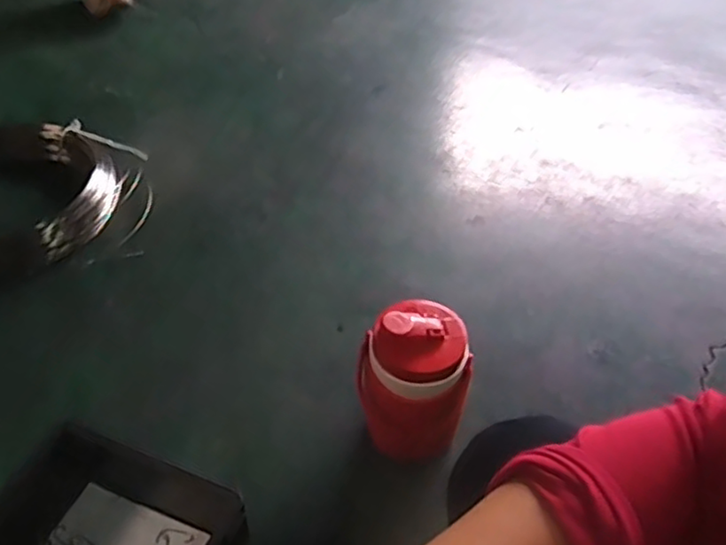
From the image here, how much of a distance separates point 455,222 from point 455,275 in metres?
0.125

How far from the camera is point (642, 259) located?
1.151 meters

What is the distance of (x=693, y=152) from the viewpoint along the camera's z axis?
1.318 m

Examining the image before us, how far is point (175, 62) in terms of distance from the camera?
1631mm

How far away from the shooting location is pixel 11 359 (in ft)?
3.130

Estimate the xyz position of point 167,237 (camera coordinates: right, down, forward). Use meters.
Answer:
(-0.346, -0.061, 1.150)

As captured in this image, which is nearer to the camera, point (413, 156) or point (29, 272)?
point (29, 272)

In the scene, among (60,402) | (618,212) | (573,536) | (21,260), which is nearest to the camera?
(573,536)

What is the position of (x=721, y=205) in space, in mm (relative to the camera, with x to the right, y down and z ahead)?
(672, -126, 1215)

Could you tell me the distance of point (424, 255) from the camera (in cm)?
117.6

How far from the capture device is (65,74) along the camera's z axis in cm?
155.0

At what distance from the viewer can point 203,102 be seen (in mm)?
1461

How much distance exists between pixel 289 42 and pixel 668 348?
1.178m

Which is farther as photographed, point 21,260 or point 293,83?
point 293,83

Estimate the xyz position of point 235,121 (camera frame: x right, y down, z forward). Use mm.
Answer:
(-270, -319, 1371)

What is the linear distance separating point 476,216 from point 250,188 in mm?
429

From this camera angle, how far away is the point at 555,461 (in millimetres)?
310

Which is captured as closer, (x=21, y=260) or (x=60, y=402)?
(x=60, y=402)

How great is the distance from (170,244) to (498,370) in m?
0.603

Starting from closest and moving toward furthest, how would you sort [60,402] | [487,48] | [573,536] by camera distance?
[573,536] → [60,402] → [487,48]

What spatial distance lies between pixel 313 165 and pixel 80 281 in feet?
1.566

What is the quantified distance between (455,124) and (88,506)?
1.008 meters

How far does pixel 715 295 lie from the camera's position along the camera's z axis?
1072 millimetres
